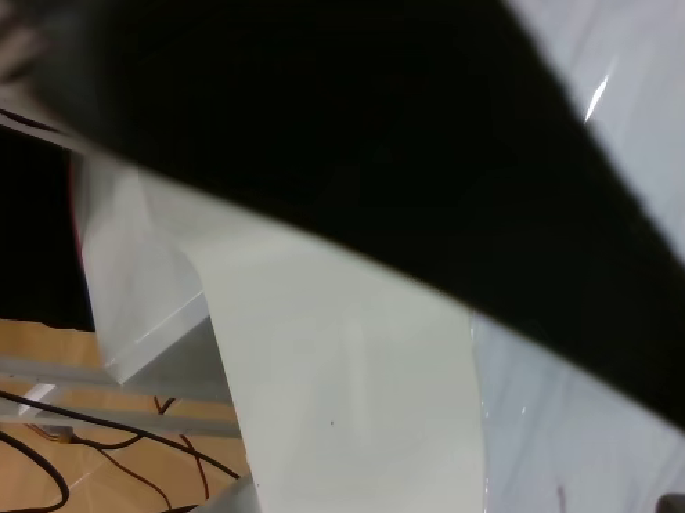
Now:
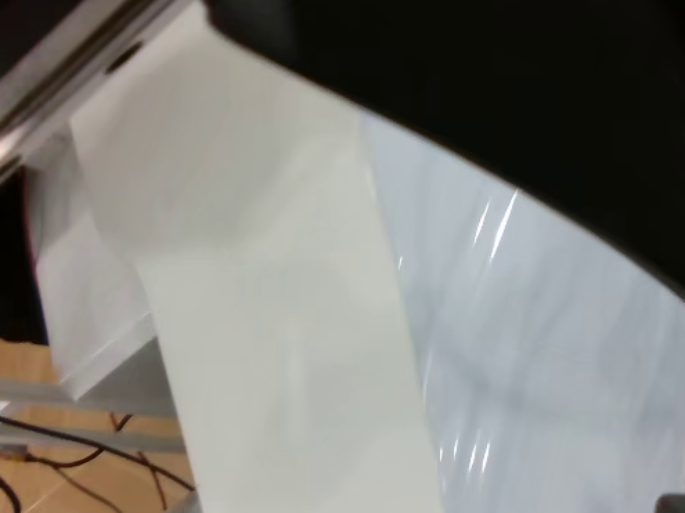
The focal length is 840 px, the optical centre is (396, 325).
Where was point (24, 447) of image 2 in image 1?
[69, 428]
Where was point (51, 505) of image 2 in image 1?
[94, 485]
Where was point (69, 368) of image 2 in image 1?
[115, 353]
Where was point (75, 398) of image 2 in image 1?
[120, 382]
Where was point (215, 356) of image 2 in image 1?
[271, 347]
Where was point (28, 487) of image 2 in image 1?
[70, 468]
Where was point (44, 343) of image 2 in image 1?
[90, 329]
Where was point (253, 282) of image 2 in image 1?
[311, 272]
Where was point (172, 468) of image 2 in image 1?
[217, 455]
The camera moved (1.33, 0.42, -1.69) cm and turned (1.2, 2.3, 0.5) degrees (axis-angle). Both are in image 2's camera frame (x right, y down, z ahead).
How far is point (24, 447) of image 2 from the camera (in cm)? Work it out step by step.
In image 1: (69, 428)
Lens distortion: small
Corrected for the turn = (69, 428) rotated by (-1.2, -2.3, -0.5) degrees = (30, 451)
Parallax in x = 30 − 24 = 6 px, too small to triangulate
Estimated depth ≈ 100.2 cm
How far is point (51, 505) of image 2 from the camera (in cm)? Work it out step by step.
In image 1: (94, 485)
Lens distortion: small
Corrected for the turn = (94, 485) rotated by (-1.2, -2.3, -0.5) degrees = (55, 509)
Parallax in x = 55 − 51 = 4 px, too small to triangulate
Estimated depth ≈ 158.8 cm
